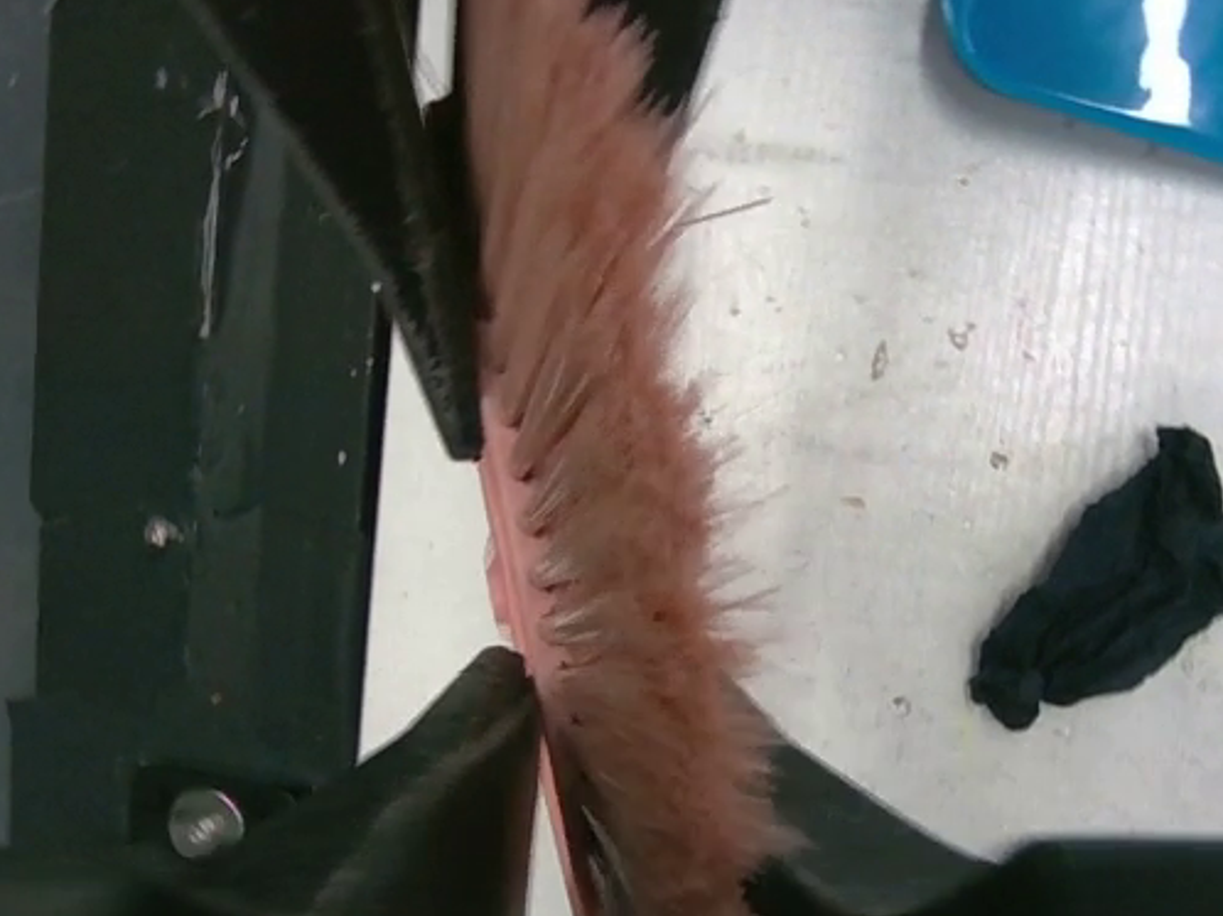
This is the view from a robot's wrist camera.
| the black scrap at (1155, 568) major axis length | 0.083 meters |
| breadth of the black scrap at (1155, 568) | 0.040 meters |
| the black scrap at (1155, 568) distance from the blue plastic dustpan at (1192, 52) | 0.141 meters |
| the blue plastic dustpan distance from viewpoint | 0.287 meters |
